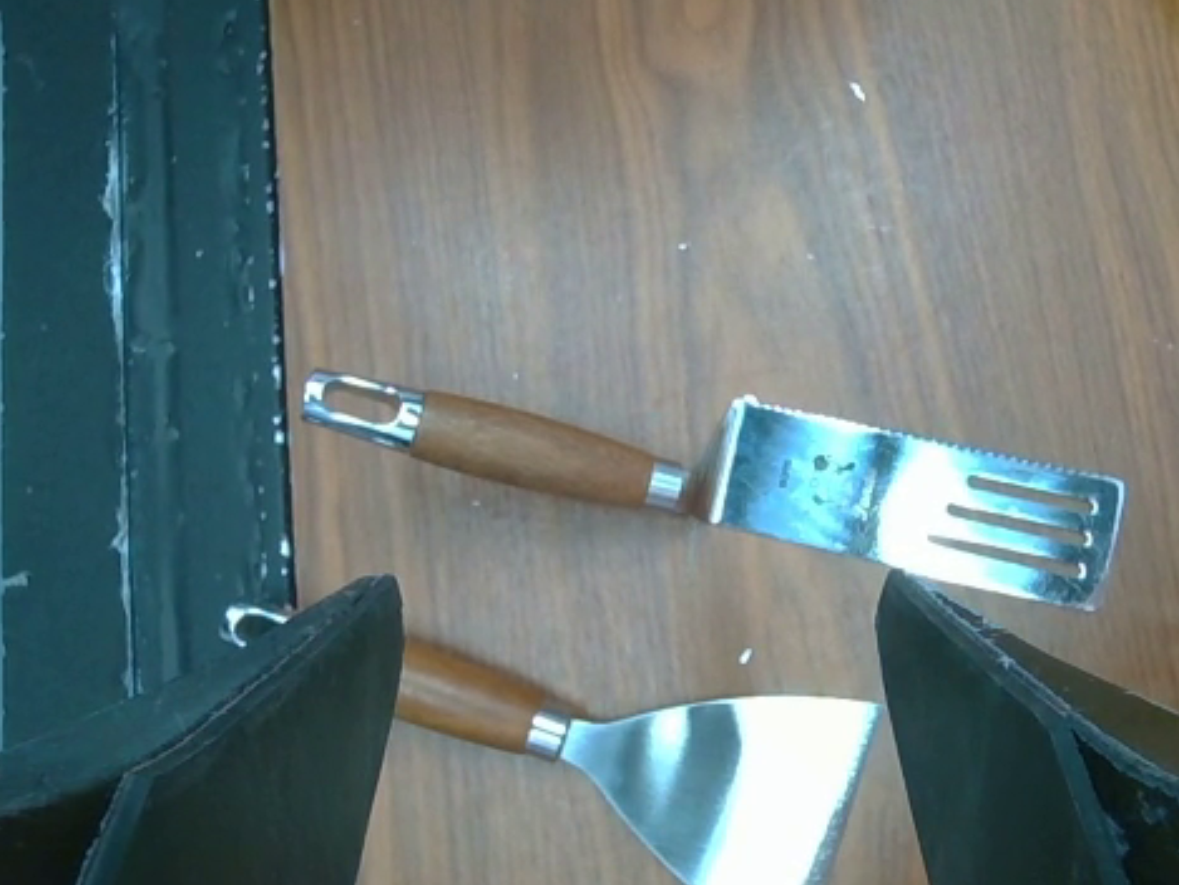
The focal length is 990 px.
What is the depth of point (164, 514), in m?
0.367
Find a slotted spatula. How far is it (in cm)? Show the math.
Location: (959, 514)
Endpoints: (315, 373), (1111, 548)
Size in pixels = √((1111 - 315)² + (548 - 373)²) = 815 px
True size ≈ 27.0 cm
Depth = focal length × true size / size in pixels = 990 × 27.0 / 815 = 32.8 cm
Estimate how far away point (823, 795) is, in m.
0.335
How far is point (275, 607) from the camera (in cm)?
35.7
